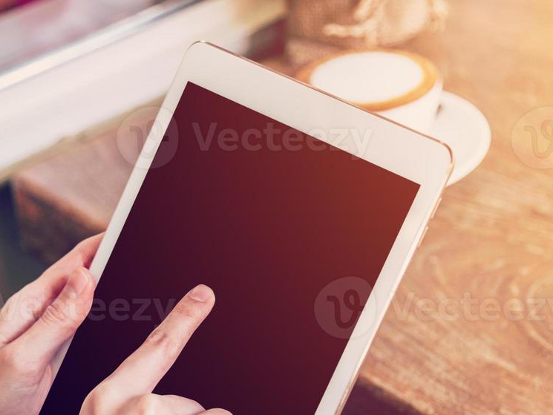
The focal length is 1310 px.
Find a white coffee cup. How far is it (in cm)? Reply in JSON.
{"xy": [381, 83], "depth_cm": 86.0}
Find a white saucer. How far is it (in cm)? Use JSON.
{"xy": [462, 134], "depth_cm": 90.0}
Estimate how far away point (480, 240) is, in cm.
86.6
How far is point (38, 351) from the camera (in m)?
0.74
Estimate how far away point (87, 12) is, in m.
1.05
